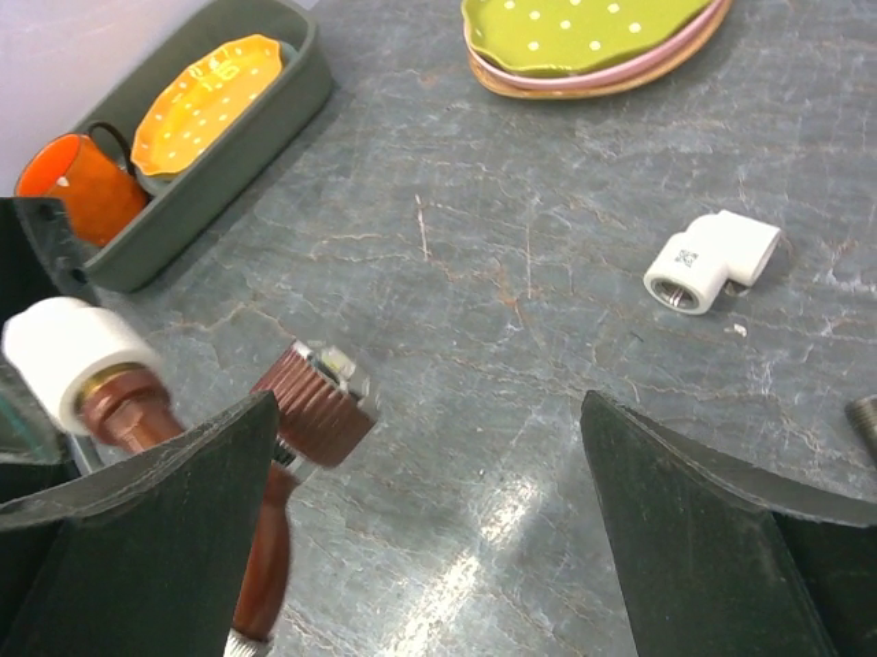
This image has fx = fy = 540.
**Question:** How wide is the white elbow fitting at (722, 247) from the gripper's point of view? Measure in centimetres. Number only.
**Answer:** 4.7

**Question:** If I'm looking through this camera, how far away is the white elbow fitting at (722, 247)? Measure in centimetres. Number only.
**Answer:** 27.8

